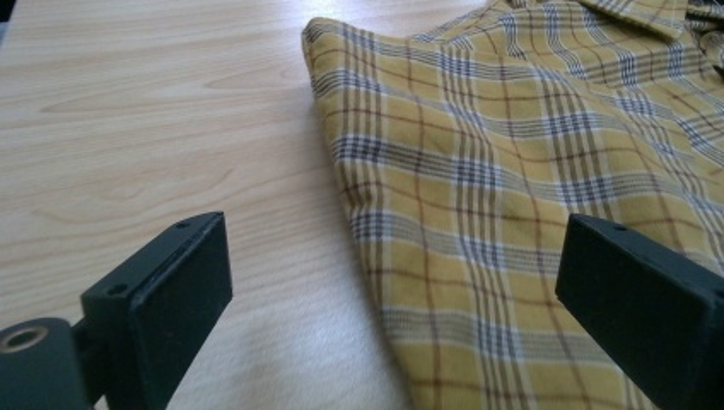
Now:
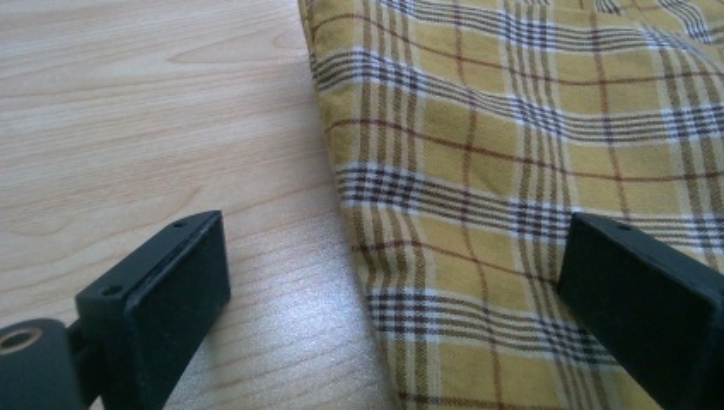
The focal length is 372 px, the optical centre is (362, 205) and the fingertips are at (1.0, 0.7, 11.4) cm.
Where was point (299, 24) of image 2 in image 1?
[301, 60]
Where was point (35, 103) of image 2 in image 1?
[109, 114]
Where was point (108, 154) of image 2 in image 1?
[164, 148]
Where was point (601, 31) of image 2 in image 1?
[506, 67]
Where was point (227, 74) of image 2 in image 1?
[248, 95]
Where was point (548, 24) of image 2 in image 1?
[471, 61]
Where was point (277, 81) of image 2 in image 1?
[285, 100]
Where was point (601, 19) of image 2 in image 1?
[506, 60]
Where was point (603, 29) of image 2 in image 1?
[507, 66]
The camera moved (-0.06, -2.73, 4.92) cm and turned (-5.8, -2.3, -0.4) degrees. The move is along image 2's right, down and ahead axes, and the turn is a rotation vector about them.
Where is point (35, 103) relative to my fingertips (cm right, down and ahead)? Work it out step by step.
Match in image 1: (109, 114)
Lens distortion: small
Without the rotation = (109, 114) rotated by (5.8, 2.3, 0.4) degrees = (124, 74)
Disparity in x = 124 - 35 = 89 px
Pixels from centre = 124 - 362 = -238 px
Depth = (focal length * move right - pixels from centre * move ahead) / disparity = (372 * (-0.06) - (-238) * 4.92) / 89 = (-22.32 - (-1170.96)) / 89 = 1148.64 / 89 = 12.9 cm
Right of the camera ≈ -11.5 cm
Down from the camera ≈ -3.6 cm
Offset = (right, down, depth) - fingertips = (-11.5, -3.6, 12.9) - (1.0, 0.7, 11.4) = (-12.5, -4.3, 1.5) cm
Is that point where the fingertips would close? no
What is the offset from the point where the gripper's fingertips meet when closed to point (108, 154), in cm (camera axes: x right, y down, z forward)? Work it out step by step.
Match in image 1: (164, 148)
Lens distortion: small
Without the rotation = (164, 148) rotated by (5.8, 2.3, 0.4) degrees = (179, 109)
Disparity in x = 179 - 108 = 71 px
Pixels from centre = 179 - 362 = -183 px
Depth = (focal length * move right - pixels from centre * move ahead) / disparity = (372 * (-0.06) - (-183) * 4.92) / 71 = (-22.32 - (-900.36)) / 71 = 878.04 / 71 = 12.4 cm
Right of the camera = (x - centre x) * depth / focal length = (108 - 362) * 12.4 / 372 = -8.5 cm
Down from the camera = (y - centre y) * depth / focal length = (154 - 205) * 12.4 / 372 = -1.7 cm
Offset = (right, down, depth) - fingertips = (-8.5, -1.7, 12.4) - (1.0, 0.7, 11.4) = (-9.5, -2.4, 1.0) cm
Is that point where the fingertips would close? no
